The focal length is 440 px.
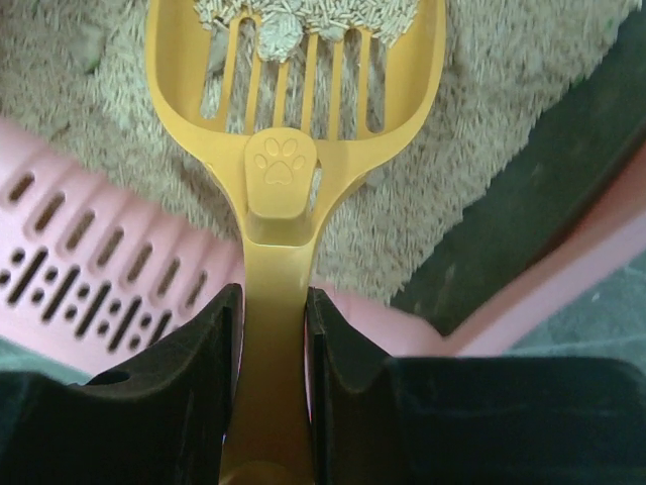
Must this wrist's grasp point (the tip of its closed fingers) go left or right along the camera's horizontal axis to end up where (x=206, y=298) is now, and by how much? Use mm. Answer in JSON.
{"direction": "left", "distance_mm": 30}

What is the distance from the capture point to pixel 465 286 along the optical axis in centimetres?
20.2

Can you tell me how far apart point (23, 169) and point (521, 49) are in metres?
0.208

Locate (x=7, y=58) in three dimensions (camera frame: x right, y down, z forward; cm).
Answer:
(-13.9, -8.1, 18.1)

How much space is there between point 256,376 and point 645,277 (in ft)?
0.847

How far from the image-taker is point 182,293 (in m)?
0.167

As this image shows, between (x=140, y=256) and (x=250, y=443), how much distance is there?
0.085 m

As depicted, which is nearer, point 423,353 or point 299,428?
point 299,428

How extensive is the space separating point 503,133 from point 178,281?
163mm

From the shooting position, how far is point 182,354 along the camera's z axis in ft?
0.278

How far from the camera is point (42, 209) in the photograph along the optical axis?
0.492 feet

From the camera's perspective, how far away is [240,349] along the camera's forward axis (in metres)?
0.132

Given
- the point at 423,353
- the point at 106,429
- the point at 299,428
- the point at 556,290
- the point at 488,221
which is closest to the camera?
the point at 106,429

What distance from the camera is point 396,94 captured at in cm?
16.4

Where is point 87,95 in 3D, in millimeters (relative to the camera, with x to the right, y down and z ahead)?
(-106, -66, 188)

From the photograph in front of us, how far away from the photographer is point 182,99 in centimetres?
15.4

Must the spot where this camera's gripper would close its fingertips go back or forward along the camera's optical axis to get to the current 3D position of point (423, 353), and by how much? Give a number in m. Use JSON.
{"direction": "forward", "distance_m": 0.038}

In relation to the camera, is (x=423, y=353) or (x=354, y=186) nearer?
(x=354, y=186)

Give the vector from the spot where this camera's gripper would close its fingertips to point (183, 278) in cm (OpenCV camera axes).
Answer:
(-3.8, -0.4, 1.8)

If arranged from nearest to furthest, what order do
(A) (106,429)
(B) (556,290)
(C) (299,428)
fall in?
(A) (106,429) < (C) (299,428) < (B) (556,290)

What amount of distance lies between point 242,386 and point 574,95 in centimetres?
18.9

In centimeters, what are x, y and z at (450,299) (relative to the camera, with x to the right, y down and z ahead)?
(5.8, 2.6, 20.6)

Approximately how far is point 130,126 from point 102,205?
0.174 feet

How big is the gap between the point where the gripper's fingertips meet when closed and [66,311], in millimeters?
82

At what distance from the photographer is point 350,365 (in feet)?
0.259

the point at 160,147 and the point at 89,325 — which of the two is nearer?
the point at 89,325

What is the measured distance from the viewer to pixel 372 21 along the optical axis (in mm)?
172
